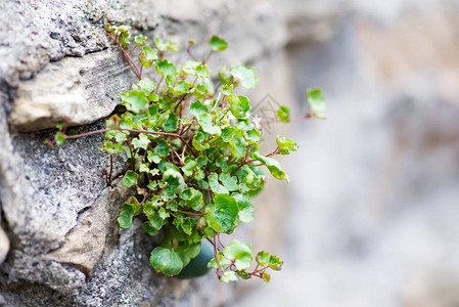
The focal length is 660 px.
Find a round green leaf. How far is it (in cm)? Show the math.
Position in the image: (166, 261)
Opposite edges: (151, 253), (181, 269)
Size in the image = √((181 − 151)² + (269 − 253)²) = 34 px
Actual size ≈ 2.5 cm
Distance = focal length × actual size / size in the image = 660 × 2.5 / 34 = 48.5 cm
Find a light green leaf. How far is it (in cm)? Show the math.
Position in the image: (225, 212)
Opposite edges: (222, 194), (228, 231)
Size in the image = √((228 − 222)² + (231 − 194)²) = 37 px
Actual size ≈ 2.7 cm
Distance = focal length × actual size / size in the image = 660 × 2.7 / 37 = 48.2 cm
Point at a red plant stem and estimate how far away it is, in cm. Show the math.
Position in the image: (135, 131)
Opposite edges: (64, 134), (192, 147)
Size in the image = √((192 − 64)² + (147 − 134)²) = 129 px
Actual size ≈ 9.3 cm
Distance = focal length × actual size / size in the image = 660 × 9.3 / 129 = 47.6 cm
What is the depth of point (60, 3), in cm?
47.4
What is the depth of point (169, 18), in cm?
57.6
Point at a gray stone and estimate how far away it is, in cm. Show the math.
Position in the image: (72, 91)
Opposite edges: (8, 117), (129, 70)
Size in the image = √((129 − 8)² + (117 − 70)²) = 130 px
Actual size ≈ 9.1 cm
Distance = focal length × actual size / size in the image = 660 × 9.1 / 130 = 46.2 cm
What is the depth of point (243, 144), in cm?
48.6
